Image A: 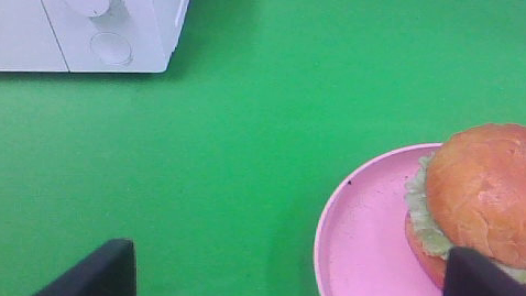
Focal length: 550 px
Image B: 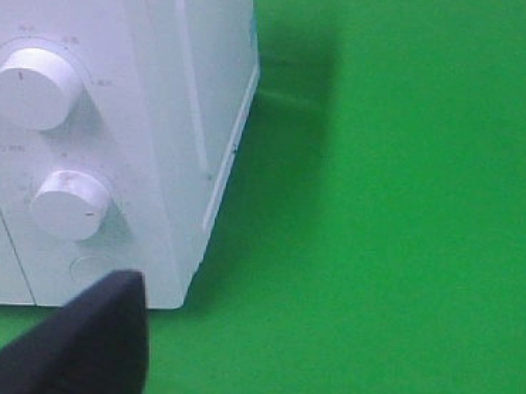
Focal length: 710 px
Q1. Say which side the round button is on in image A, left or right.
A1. Left

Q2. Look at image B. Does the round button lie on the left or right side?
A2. Left

